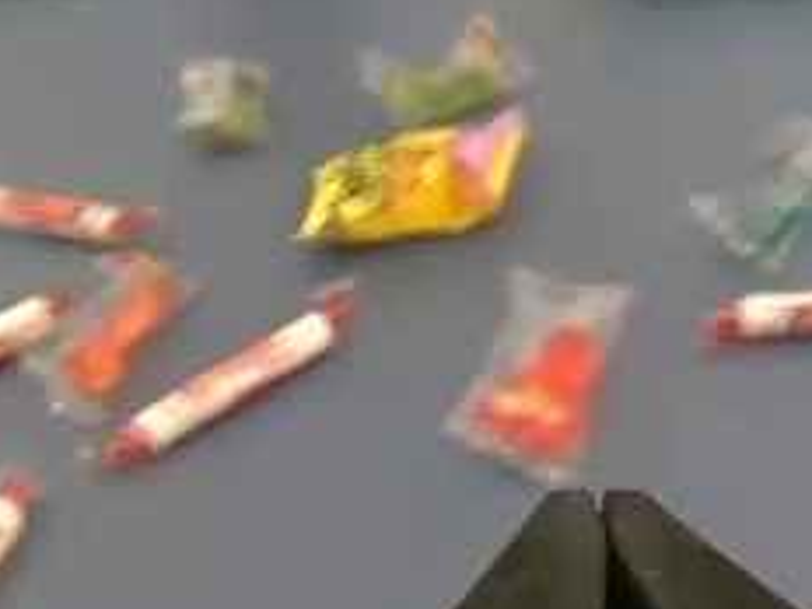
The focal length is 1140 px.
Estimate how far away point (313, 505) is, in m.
0.29
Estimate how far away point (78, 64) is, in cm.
51.2
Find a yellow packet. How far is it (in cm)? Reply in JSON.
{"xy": [411, 187], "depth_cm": 38.1}
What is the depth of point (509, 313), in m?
0.35
